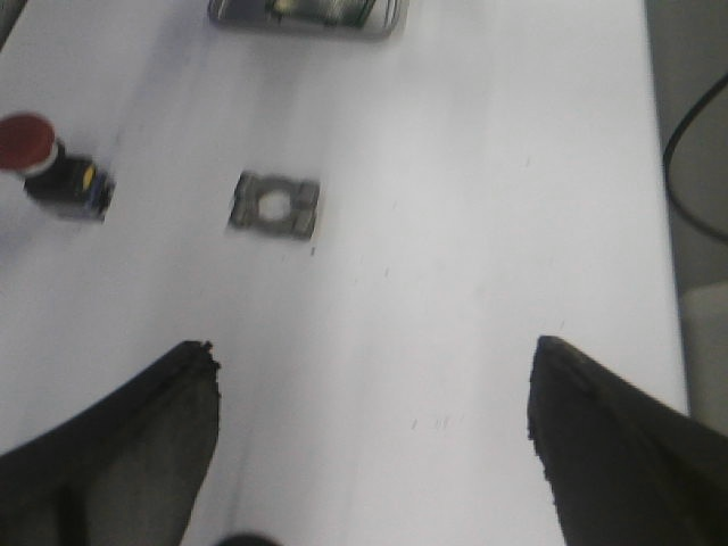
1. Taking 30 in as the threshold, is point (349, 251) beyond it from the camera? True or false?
false
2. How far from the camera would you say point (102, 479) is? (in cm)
7.3 cm
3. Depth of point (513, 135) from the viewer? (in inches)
14.7 in
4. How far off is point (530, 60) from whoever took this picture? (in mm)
400 mm
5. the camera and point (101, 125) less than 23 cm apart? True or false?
false
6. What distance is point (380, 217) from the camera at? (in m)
0.356 m
